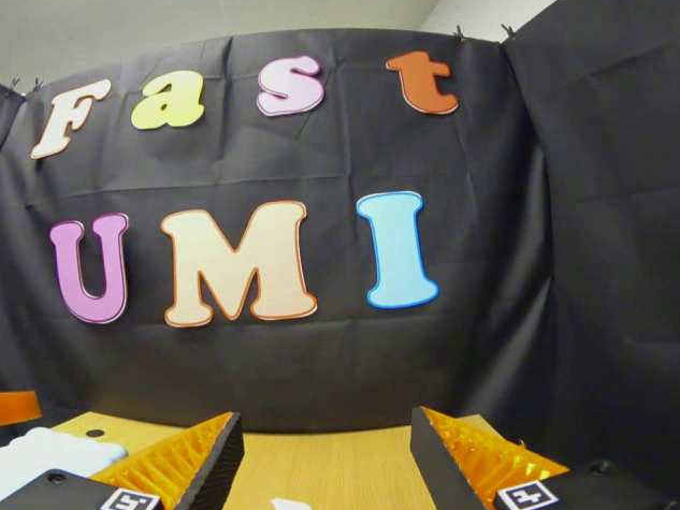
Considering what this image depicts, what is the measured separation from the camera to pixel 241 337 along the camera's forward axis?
773 mm

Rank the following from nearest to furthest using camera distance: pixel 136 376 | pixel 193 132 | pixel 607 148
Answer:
pixel 607 148
pixel 136 376
pixel 193 132

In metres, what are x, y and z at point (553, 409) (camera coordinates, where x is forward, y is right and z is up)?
(0.770, 0.632, -0.502)

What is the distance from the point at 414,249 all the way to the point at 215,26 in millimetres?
2522

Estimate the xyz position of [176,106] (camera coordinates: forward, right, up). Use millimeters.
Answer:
(866, -484, 511)

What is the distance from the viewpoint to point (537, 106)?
2.737 feet

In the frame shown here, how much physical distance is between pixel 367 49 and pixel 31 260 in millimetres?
1309

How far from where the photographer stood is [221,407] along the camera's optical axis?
29.95 inches

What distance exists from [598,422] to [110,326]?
4.331 feet

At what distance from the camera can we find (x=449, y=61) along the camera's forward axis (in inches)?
37.30

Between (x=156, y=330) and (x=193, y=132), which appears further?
(x=193, y=132)

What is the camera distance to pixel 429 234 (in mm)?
845

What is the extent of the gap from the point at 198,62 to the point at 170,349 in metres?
1.01

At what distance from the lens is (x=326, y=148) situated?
88.5 cm

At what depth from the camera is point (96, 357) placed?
734mm

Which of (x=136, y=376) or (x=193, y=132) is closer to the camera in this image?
(x=136, y=376)

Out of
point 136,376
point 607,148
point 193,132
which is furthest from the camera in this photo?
point 193,132

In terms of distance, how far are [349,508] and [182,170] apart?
0.96 m

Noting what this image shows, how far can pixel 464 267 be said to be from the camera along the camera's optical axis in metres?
0.83

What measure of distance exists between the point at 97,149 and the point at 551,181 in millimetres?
1342

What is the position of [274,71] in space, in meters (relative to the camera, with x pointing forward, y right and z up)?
(0.926, -0.198, 0.654)

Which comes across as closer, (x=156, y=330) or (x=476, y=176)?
(x=156, y=330)

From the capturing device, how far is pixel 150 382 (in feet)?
2.45
